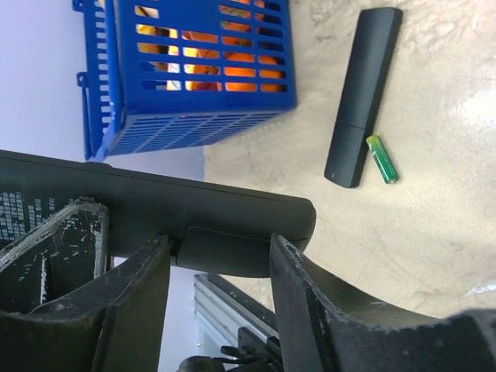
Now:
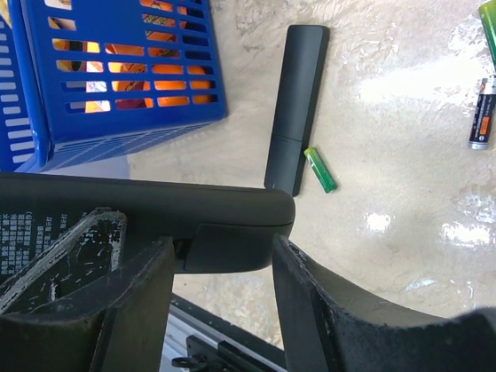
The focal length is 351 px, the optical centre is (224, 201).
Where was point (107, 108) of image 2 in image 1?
[178, 88]
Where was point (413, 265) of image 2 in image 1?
[477, 266]
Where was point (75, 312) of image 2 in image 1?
on the gripper
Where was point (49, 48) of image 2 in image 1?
[132, 31]
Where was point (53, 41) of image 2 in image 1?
[137, 26]
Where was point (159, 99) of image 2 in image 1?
[227, 84]
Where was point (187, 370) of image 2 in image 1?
[234, 358]
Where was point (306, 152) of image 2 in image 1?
[368, 140]
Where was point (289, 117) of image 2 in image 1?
[354, 104]
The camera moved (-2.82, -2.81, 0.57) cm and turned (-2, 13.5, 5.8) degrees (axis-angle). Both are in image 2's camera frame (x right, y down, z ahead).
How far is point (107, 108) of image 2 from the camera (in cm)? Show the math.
In image 1: (178, 88)
Lens distortion: small
With the camera's turn undone = (178, 88) rotated by (2, -13.5, -5.8) degrees = (75, 76)
Disparity in x = 75 - 107 = -32 px
Pixels from centre = 75 - 224 = -149 px
Depth = (focal length × move right - pixels from centre × move ahead) / disparity = (351 × (-2.82) - (-149) × 0.57) / (-32) = (-989.82 - (-84.93)) / (-32) = -904.89 / (-32) = 28.3 cm
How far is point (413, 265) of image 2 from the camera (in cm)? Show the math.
In image 1: (477, 266)
Lens distortion: small
With the camera's turn undone = (477, 266) rotated by (2, -13.5, -5.8) degrees = (371, 227)
Disparity in x = 371 - 413 = -42 px
Pixels from centre = 371 - 224 = 147 px
Depth = (focal length × move right - pixels from centre × move ahead) / disparity = (351 × (-2.82) - 147 × 0.57) / (-42) = (-989.82 - 83.79) / (-42) = -1073.61 / (-42) = 25.6 cm
